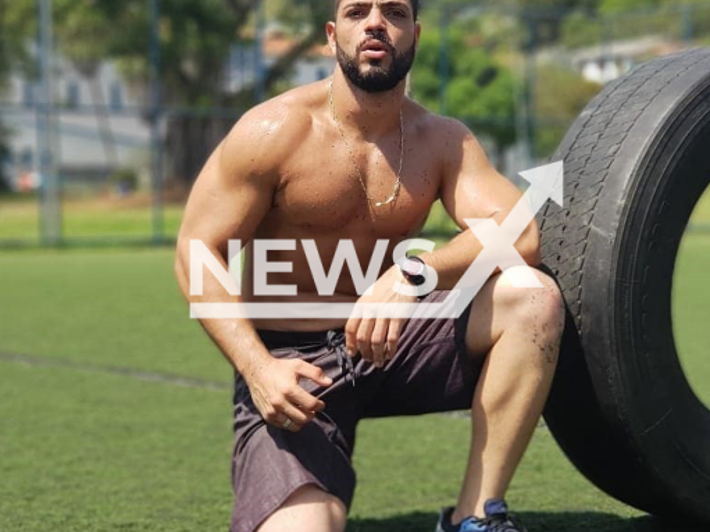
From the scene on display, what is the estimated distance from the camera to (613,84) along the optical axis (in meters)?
3.42

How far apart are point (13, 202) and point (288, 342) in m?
16.5

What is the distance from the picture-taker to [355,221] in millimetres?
3314

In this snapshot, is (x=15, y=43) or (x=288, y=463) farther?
(x=15, y=43)

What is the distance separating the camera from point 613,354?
120 inches

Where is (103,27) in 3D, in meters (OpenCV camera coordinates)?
(-3.52, -3.35, 19.10)

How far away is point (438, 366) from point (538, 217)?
0.43 metres

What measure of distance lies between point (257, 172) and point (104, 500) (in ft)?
4.48

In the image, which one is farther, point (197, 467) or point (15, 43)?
point (15, 43)

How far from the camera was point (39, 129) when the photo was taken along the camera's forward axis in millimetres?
17604

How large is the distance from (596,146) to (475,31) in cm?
1879

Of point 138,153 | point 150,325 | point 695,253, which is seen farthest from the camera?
point 138,153

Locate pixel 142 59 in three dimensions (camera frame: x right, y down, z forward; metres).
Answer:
(-2.98, -2.90, 19.10)

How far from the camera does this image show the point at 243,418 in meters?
3.31

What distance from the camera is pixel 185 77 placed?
18869 mm

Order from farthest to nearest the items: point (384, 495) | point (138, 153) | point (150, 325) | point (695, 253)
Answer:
1. point (138, 153)
2. point (695, 253)
3. point (150, 325)
4. point (384, 495)

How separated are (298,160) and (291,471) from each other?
73 centimetres

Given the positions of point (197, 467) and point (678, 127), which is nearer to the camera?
point (678, 127)

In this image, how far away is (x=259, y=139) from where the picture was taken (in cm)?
316

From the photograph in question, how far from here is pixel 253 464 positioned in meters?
3.20

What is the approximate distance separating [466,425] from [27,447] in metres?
1.63

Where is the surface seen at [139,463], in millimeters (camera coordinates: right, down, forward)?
(-728, 667, 4621)

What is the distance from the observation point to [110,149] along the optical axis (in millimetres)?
19423
